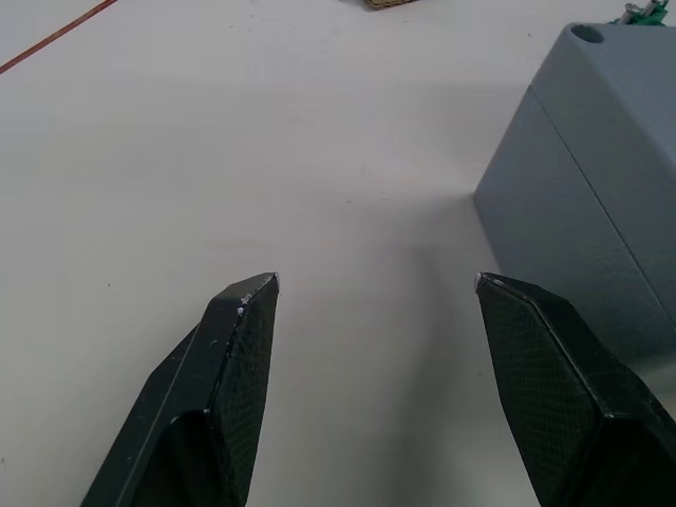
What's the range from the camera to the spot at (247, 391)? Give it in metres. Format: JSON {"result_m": 0.070}
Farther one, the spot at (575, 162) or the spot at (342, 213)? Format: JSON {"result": "spot at (342, 213)"}
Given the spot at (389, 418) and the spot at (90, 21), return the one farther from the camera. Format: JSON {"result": "spot at (90, 21)"}
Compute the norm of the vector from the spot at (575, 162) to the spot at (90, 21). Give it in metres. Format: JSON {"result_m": 0.204}
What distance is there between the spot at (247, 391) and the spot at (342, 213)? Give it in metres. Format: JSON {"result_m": 0.074}
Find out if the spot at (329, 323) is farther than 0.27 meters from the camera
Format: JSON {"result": false}
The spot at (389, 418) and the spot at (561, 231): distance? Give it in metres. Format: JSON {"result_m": 0.061}
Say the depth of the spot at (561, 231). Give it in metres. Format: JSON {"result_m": 0.100}
